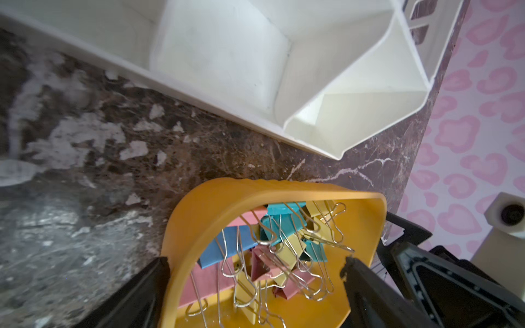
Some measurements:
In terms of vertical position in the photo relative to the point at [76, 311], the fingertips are further up.
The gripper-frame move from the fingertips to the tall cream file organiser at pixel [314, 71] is 35 mm to the right, 85 mm up and 58 mm forward.
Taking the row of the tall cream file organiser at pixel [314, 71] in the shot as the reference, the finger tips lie below it.
